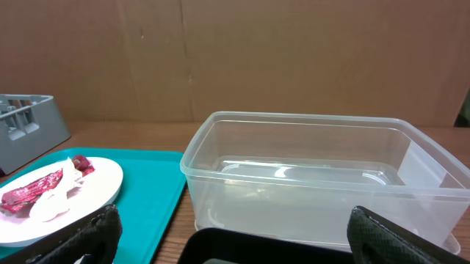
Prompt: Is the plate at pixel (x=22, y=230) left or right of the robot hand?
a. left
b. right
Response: a

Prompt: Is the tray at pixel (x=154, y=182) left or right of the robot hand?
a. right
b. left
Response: b

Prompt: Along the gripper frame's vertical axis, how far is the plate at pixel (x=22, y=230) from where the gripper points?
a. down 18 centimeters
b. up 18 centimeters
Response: a

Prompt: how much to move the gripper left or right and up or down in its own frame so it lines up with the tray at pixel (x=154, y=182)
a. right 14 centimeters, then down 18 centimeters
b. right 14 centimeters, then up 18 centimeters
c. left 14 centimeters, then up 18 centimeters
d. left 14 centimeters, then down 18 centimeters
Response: d

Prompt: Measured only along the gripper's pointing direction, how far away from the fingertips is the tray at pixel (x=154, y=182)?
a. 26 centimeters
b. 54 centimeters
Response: a

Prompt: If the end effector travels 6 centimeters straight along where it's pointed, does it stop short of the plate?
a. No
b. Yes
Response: b

